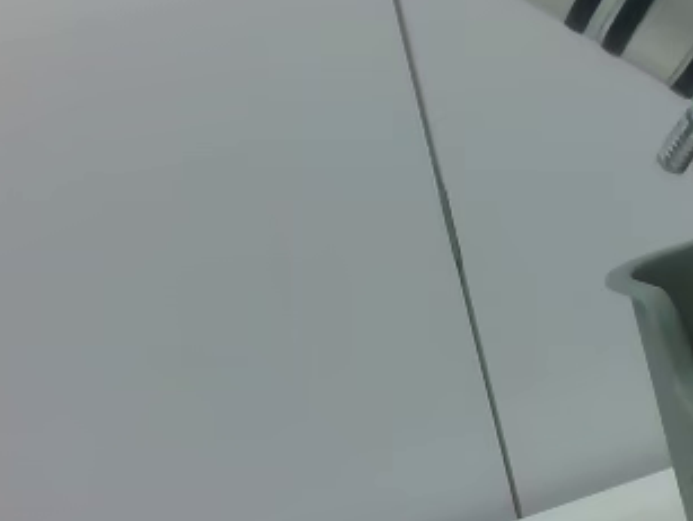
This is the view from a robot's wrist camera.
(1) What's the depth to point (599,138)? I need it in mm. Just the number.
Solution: 844
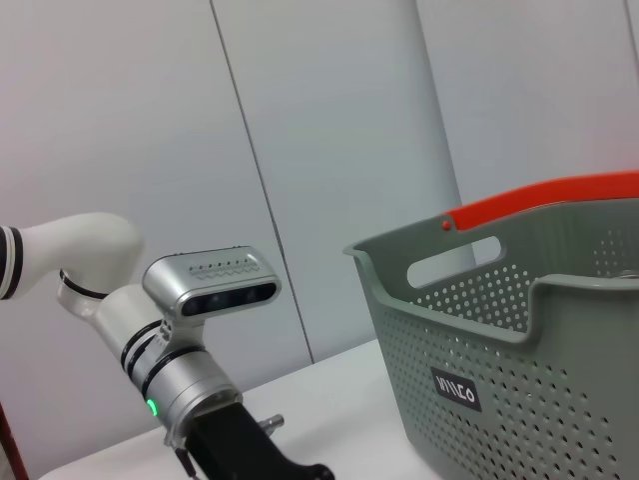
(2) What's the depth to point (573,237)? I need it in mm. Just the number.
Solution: 618
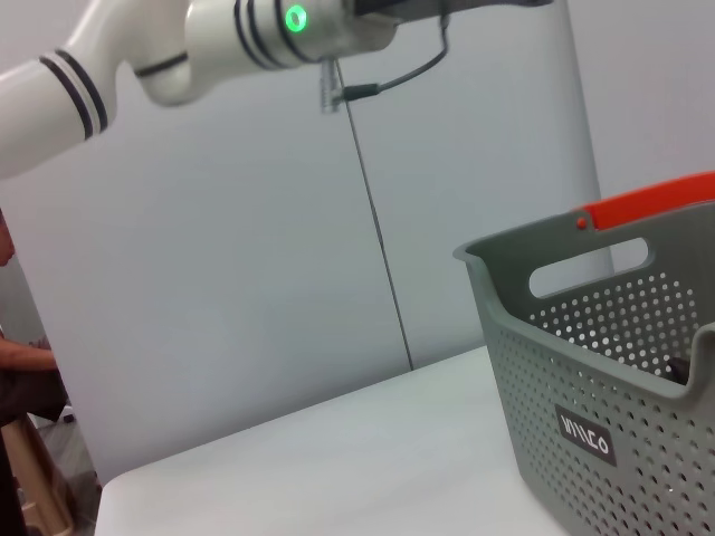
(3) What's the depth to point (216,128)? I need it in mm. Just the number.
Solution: 759
